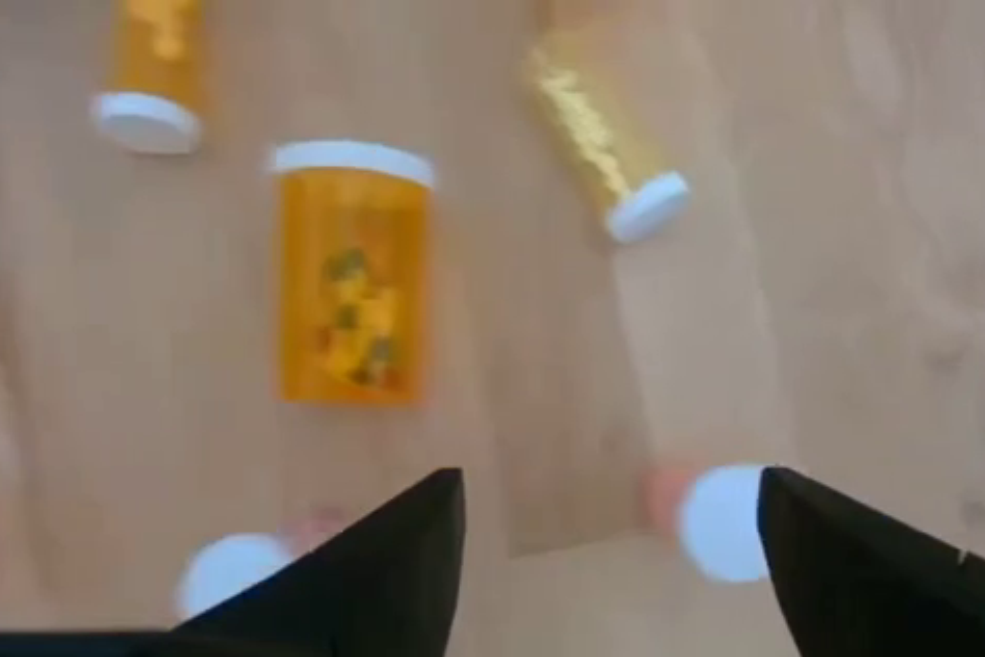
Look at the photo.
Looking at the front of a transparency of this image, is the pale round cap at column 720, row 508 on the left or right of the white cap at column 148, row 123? right
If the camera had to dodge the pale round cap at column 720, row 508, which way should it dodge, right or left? left
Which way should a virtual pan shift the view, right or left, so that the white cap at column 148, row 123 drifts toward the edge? right
